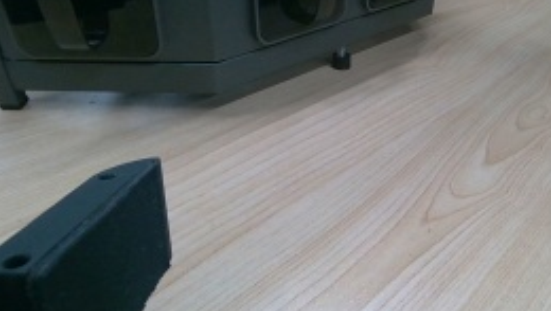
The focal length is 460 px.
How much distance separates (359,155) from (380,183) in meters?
0.030

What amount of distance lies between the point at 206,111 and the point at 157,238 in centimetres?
24.7

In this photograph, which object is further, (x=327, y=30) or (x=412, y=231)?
(x=327, y=30)

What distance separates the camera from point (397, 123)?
328mm

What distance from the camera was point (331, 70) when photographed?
401 millimetres

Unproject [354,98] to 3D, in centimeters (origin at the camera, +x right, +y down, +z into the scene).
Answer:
(6.4, -4.5, 35.9)

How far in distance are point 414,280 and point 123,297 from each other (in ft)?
0.523

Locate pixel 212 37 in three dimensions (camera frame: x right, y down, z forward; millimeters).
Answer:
(-37, -73, 289)

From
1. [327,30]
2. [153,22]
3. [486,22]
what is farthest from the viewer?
[486,22]

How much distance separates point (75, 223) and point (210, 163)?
0.686ft

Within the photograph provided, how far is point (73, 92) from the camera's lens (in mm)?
351

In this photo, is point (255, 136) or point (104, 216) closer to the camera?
point (104, 216)

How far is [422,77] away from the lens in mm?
397

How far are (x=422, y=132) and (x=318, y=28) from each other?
4.56 inches

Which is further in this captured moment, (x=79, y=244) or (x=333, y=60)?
(x=333, y=60)

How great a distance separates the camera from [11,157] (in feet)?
0.929

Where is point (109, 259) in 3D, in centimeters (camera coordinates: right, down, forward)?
(-2.6, 1.6, 7.7)

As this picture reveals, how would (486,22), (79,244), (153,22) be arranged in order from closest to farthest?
(79,244)
(153,22)
(486,22)

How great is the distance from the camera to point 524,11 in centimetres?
58.9

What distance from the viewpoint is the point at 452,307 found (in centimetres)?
19.6

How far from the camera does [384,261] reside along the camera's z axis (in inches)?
8.62

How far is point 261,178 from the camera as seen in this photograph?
27.1 cm

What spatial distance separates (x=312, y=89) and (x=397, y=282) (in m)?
0.197
